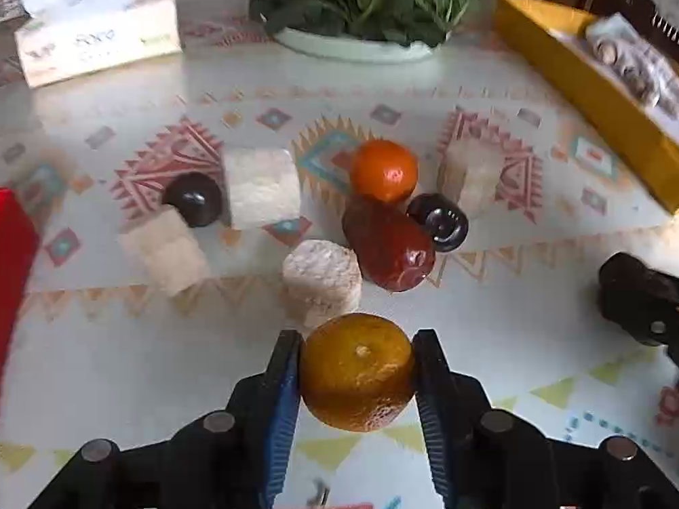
* **the dark reddish fruit at (396, 255) z-depth:** 15.1 cm.
* **the dark reddish fruit at (396, 255) measured width:** 2.7 cm.
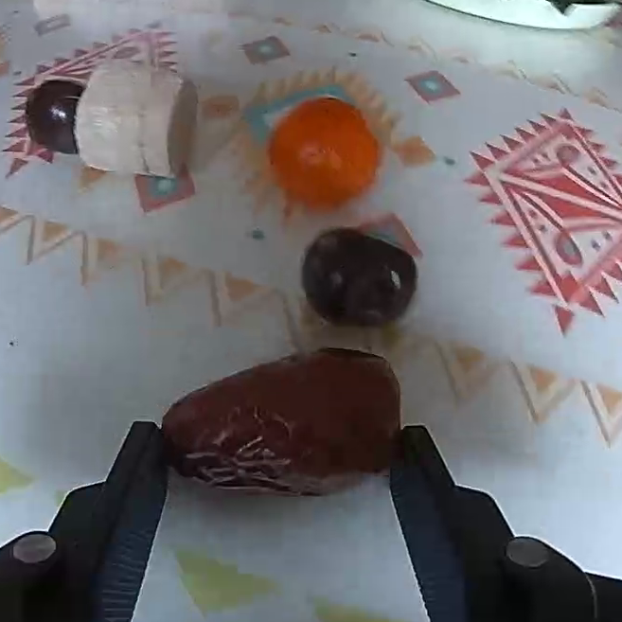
* **the dark round fruit at (359, 281) z-depth:** 13.7 cm.
* **the dark round fruit at (359, 281) measured width:** 2.8 cm.
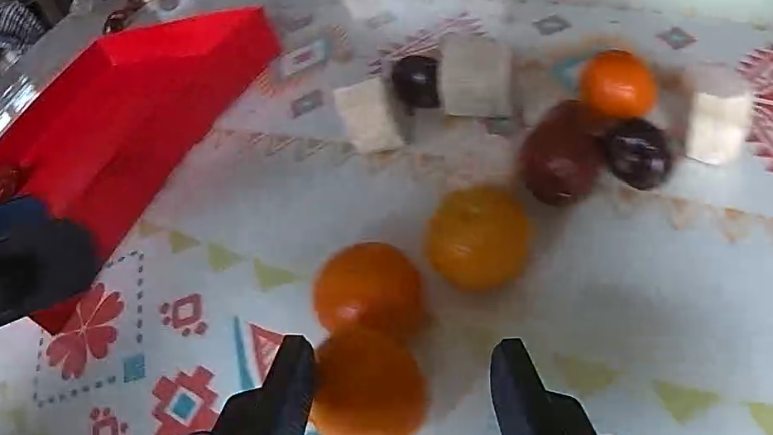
* **the orange at (478, 235) z-depth:** 14.8 cm.
* **the orange at (478, 235) measured width:** 3.1 cm.
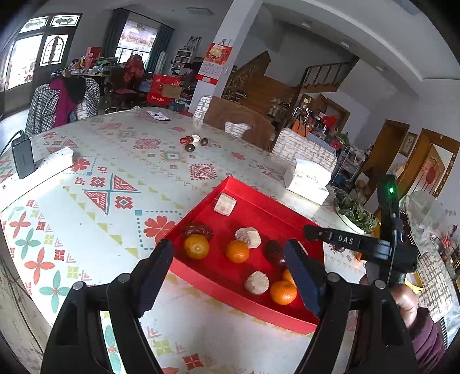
* **the small orange at (195, 244) z-depth:** 20.8 cm.
* **the small orange at (195, 244) measured width:** 3.1 cm.
